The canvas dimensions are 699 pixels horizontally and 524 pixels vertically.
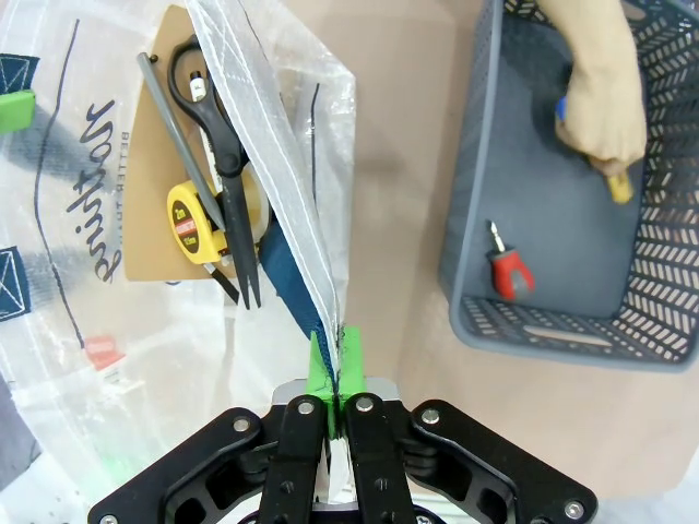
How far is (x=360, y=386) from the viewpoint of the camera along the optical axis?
116mm

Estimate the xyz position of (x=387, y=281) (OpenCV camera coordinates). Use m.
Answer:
(0.035, 0.011, 0.370)

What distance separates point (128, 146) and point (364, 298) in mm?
243

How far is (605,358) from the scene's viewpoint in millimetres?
273

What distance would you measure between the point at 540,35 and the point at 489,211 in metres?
0.20

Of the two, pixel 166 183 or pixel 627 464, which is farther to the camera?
pixel 627 464

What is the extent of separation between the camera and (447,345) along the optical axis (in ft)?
1.24

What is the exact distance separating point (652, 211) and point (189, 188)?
1.435 ft

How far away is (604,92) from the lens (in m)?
0.24

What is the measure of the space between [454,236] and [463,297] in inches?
3.37

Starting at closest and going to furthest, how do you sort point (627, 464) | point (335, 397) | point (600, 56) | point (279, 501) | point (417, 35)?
point (279, 501) → point (335, 397) → point (600, 56) → point (417, 35) → point (627, 464)

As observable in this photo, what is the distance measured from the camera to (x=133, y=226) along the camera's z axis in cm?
24.2

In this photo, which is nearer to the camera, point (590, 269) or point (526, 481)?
point (526, 481)

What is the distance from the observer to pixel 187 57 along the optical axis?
0.756 ft

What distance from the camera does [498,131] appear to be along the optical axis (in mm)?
342

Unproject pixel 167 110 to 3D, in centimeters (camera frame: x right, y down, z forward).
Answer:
(-11.9, -10.3, 22.6)

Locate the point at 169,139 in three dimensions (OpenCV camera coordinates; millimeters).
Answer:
(-125, -90, 246)

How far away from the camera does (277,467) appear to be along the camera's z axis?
0.257 feet

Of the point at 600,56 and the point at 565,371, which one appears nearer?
the point at 600,56

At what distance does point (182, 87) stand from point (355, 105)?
165 millimetres

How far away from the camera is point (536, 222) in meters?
0.35

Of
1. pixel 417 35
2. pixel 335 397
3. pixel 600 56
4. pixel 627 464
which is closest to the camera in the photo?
pixel 335 397

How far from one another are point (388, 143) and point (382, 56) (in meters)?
0.09
